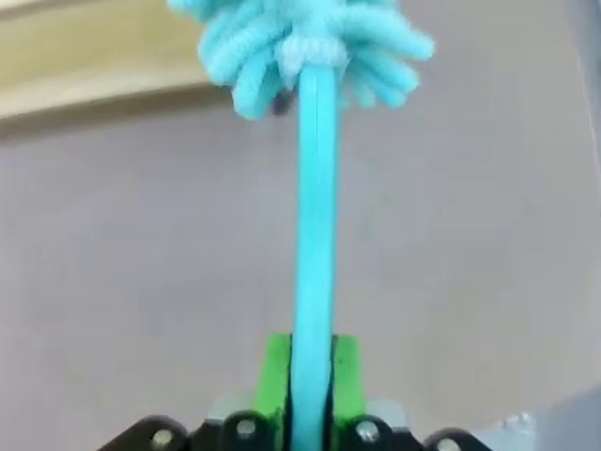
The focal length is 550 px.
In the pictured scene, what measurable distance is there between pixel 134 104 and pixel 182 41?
18.4cm

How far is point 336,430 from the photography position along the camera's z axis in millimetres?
119

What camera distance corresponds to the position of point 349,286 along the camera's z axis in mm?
553

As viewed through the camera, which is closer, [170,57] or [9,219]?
[170,57]

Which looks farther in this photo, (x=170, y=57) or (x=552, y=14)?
(x=552, y=14)

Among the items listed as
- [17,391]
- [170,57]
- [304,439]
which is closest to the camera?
[304,439]

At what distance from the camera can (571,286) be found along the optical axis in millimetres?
558

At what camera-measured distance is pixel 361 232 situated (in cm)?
55.4

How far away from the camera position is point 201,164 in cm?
55.1

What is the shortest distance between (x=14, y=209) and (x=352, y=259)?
0.37m

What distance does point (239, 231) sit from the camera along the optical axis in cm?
55.1

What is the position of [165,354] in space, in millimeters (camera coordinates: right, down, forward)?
(-139, 135, 548)

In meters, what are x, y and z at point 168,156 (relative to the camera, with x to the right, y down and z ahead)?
(-0.136, -0.071, 0.551)

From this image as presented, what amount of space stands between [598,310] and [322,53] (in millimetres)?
552

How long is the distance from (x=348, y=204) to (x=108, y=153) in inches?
10.08

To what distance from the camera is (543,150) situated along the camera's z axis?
0.56 metres

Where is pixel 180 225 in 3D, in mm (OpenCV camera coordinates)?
(-122, 0, 550)

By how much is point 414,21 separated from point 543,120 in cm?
17.8

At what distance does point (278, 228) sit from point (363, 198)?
0.09 metres

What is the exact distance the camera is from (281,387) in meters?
0.13

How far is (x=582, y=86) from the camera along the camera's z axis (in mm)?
557

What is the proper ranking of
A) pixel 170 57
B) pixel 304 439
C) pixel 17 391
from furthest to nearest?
pixel 17 391, pixel 170 57, pixel 304 439

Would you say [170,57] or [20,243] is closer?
[170,57]
